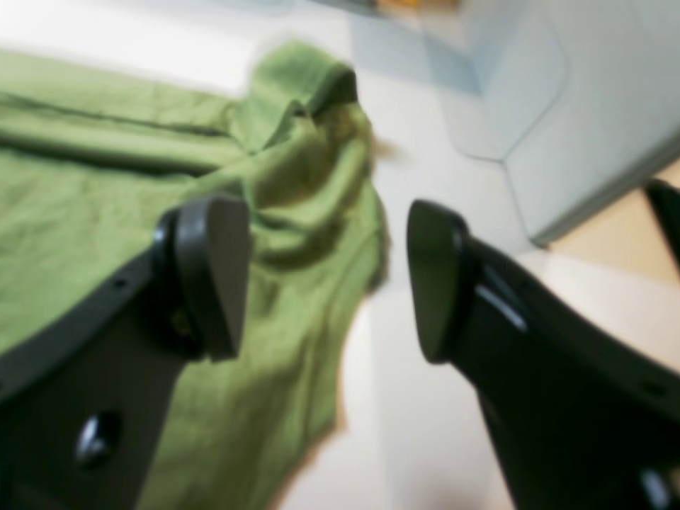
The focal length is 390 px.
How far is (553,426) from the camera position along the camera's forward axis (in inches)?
2.58

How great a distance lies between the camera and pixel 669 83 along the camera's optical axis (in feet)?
0.866

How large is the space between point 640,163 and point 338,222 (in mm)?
222

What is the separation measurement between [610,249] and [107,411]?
1.549 ft

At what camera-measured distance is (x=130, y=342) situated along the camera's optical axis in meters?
0.073

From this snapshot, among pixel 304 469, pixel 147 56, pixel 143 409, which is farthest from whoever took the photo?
pixel 147 56

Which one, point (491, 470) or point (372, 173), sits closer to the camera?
point (491, 470)

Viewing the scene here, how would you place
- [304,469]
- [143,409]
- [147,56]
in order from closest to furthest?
1. [143,409]
2. [304,469]
3. [147,56]

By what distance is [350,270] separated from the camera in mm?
301

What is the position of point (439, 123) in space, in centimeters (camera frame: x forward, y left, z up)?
(43.6, -11.0, 14.6)

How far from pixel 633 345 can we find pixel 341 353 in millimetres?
272

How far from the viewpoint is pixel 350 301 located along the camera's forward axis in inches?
11.42

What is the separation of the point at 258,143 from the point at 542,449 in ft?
0.988

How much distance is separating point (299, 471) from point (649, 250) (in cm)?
43.4

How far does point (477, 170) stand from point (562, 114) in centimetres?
9.0

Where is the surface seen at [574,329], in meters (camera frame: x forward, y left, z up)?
(0.066, -0.039, -0.013)

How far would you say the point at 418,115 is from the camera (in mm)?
434

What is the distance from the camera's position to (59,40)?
1.119 feet

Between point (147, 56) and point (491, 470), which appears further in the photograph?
point (147, 56)

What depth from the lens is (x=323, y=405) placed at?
248mm

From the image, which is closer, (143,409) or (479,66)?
(143,409)

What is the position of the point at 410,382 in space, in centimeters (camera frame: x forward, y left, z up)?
(27.5, -4.9, -8.9)

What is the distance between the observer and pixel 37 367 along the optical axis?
0.181ft
